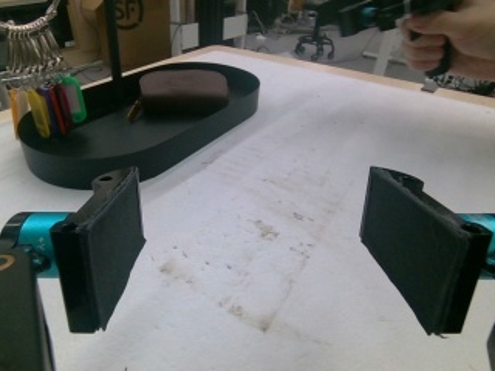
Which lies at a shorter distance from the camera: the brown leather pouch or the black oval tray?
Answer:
black oval tray
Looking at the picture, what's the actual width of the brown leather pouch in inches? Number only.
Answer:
4
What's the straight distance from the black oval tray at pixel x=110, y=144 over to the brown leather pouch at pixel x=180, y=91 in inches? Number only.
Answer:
4
